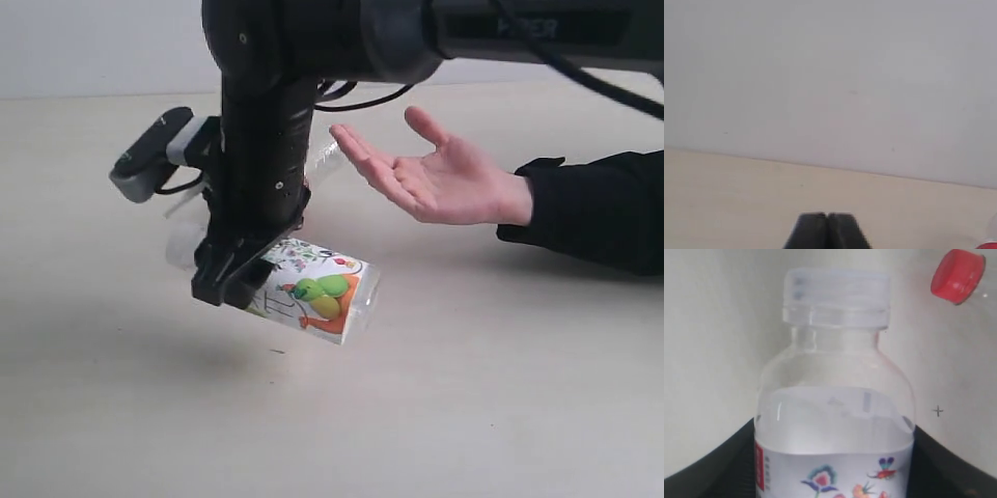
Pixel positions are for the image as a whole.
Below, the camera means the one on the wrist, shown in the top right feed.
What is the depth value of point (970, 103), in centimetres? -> 68 centimeters
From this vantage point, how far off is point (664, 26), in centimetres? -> 60 centimeters
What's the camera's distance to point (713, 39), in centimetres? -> 61 centimeters
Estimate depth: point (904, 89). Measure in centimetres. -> 66 centimeters
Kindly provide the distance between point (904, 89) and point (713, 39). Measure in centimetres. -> 27 centimeters
